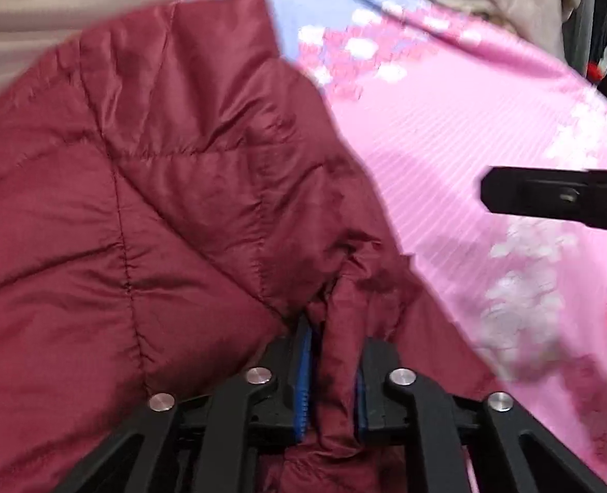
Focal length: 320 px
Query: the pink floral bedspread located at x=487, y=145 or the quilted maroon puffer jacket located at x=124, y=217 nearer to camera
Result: Going with the quilted maroon puffer jacket.
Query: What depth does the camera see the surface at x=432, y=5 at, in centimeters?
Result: Estimated at 41.6 cm.
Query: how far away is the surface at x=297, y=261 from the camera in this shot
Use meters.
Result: 0.123 m or so.
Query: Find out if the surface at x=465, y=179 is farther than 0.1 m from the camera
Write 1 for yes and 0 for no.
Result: 1
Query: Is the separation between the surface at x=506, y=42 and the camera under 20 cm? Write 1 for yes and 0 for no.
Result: 0
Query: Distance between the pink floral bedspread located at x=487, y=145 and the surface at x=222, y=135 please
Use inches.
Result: 10.2 in or so.
